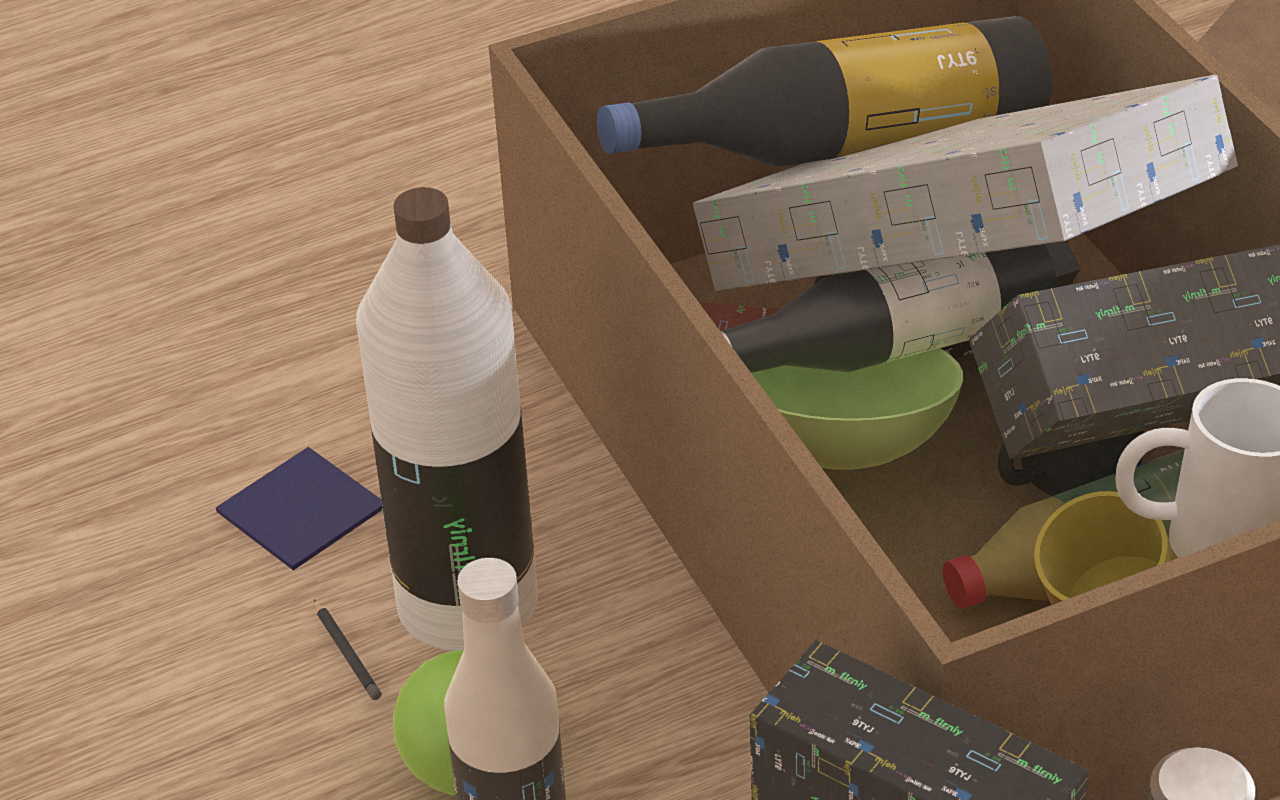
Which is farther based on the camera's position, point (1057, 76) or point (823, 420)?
point (1057, 76)

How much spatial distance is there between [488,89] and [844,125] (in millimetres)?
444

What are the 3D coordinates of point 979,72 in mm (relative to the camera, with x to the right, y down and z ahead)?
(219, -211, 1816)

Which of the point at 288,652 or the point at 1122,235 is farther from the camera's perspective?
the point at 1122,235

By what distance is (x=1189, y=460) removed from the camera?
1557mm

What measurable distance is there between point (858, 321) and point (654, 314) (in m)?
0.130

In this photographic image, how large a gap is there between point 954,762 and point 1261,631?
23.5 centimetres

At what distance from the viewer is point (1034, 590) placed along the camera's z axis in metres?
1.694

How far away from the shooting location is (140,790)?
1.646m

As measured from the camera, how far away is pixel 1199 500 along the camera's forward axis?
155.8cm

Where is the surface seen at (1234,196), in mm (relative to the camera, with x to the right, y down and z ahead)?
(374, -128, 1775)

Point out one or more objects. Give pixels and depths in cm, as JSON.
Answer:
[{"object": "tile", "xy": [300, 508], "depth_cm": 181.0}]

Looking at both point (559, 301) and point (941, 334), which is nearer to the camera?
point (941, 334)

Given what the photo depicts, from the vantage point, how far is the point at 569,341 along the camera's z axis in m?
1.849

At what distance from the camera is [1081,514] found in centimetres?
164.2

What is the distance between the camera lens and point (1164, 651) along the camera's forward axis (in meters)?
1.472

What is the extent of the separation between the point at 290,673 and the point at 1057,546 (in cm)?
46.7

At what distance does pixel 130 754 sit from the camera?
166.7 centimetres
